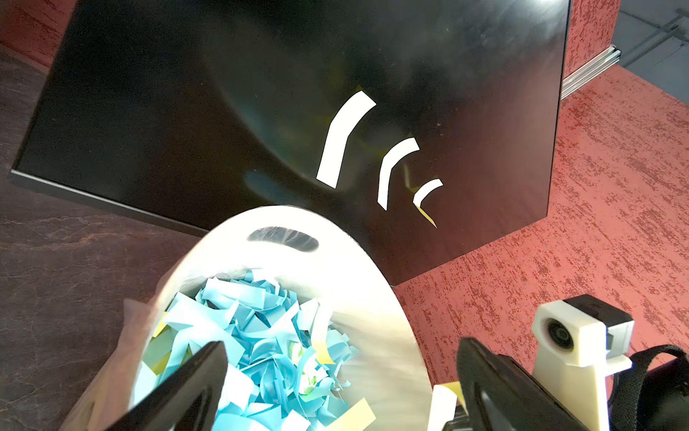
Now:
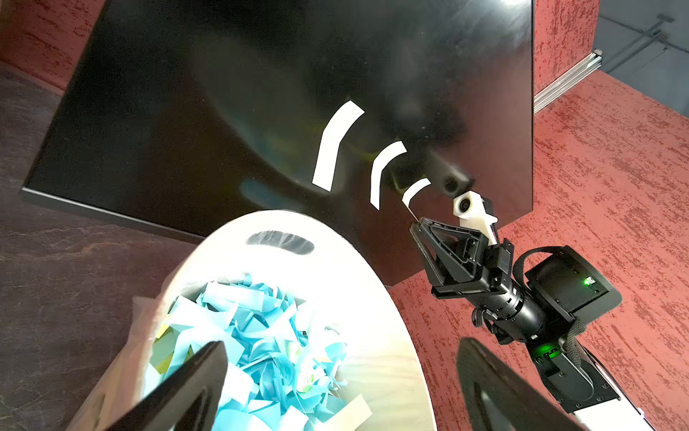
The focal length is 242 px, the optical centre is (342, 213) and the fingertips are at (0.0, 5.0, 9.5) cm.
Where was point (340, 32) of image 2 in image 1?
[354, 16]
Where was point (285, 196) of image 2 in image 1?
[290, 191]
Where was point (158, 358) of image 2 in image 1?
[155, 357]
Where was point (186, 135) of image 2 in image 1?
[188, 122]
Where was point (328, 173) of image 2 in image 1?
[334, 169]
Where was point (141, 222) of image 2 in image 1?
[142, 212]
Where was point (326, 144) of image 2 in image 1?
[332, 138]
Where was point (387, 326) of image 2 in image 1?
[389, 327]
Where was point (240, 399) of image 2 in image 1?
[239, 403]
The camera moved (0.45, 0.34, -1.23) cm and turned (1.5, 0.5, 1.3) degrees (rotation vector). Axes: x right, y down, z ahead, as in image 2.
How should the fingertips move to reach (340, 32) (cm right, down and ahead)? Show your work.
In image 1: (354, 16)
Lens distortion: small
Without the rotation = (354, 16) rotated by (-1.5, -0.5, -1.3) degrees = (347, 26)
Disparity in x = 347 - 340 = 7 px, too small to triangulate
Depth by eye ≈ 15.4 cm
Right of the camera ≈ -0.1 cm
Down from the camera ≈ -10.8 cm
From the fingertips = (right, down, depth) - fingertips = (-0.1, -10.8, 15.4) - (0.0, 5.0, 9.5) = (-0.1, -15.8, 5.9) cm
Between the fingers? no
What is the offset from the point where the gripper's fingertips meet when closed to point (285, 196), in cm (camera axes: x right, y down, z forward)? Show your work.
In image 1: (290, 191)
Lens distortion: small
Without the rotation = (290, 191) rotated by (-1.5, -0.5, -1.3) degrees = (287, 199)
Disparity in y = 199 - 196 = 3 px, too small to triangulate
Depth by eye ≈ 25.6 cm
Right of the camera = (x - centre x) * depth / focal length = (285 - 342) * 25.6 / 242 = -6.0 cm
Down from the camera = (y - centre y) * depth / focal length = (196 - 213) * 25.6 / 242 = -1.8 cm
From the fingertips = (right, down, depth) - fingertips = (-6.0, -1.8, 25.6) - (0.0, 5.0, 9.5) = (-6.0, -6.8, 16.1) cm
Between the fingers? no
